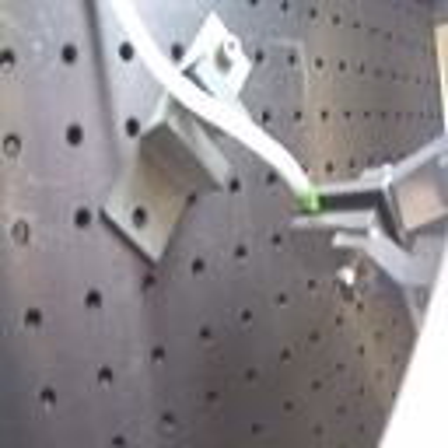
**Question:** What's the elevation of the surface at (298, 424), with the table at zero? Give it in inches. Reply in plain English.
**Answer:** Relative to the table, the height of the surface at (298, 424) is 0.0 inches.

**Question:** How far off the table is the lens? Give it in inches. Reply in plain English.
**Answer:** The lens's height over the table is 5.6 inches.

